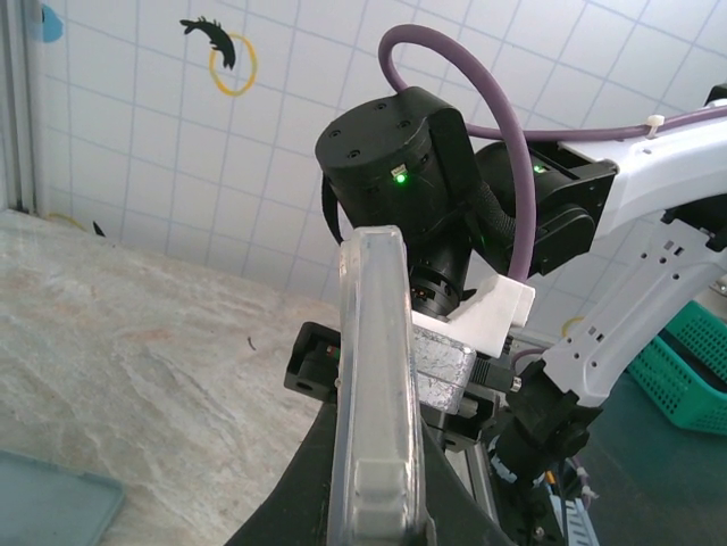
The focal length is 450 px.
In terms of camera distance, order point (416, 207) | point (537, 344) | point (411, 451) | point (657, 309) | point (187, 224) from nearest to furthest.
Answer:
point (411, 451)
point (416, 207)
point (657, 309)
point (187, 224)
point (537, 344)

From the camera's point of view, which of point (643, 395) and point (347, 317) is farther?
point (643, 395)

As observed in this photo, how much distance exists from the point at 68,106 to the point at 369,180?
2.179ft

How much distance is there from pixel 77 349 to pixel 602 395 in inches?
22.19

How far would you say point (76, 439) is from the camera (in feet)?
1.341

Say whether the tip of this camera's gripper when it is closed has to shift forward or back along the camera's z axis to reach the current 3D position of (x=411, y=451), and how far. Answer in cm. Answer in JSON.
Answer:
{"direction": "back", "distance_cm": 2.9}

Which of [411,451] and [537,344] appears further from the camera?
[537,344]

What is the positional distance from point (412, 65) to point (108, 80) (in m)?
0.440

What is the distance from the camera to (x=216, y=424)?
470mm

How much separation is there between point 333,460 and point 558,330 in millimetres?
857

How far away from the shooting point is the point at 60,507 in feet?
1.173

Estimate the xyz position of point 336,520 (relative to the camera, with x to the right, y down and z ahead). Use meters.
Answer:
(-0.004, 0.035, 0.063)

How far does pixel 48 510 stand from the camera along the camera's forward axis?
1.162ft

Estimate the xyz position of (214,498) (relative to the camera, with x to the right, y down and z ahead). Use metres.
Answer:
(-0.135, 0.204, 0.403)

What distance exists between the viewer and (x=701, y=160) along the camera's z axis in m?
0.302

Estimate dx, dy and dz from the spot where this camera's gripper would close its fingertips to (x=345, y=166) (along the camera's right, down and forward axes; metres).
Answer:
(-0.009, -0.083, 0.110)

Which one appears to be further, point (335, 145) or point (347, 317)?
point (335, 145)

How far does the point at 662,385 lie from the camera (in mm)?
745

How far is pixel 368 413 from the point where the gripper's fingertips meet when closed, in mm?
28

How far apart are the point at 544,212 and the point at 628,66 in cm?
53.1

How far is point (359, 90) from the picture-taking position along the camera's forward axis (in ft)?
2.100

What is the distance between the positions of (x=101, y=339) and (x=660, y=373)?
33.55 inches

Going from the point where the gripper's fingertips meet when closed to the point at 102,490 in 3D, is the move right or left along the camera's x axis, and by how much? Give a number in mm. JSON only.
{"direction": "left", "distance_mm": 224}

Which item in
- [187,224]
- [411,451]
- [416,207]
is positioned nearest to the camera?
[411,451]

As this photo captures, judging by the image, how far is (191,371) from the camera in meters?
0.518

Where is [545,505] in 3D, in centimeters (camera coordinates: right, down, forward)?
(21.0, 26.3, 50.4)

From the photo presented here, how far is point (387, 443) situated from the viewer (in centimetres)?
6.7
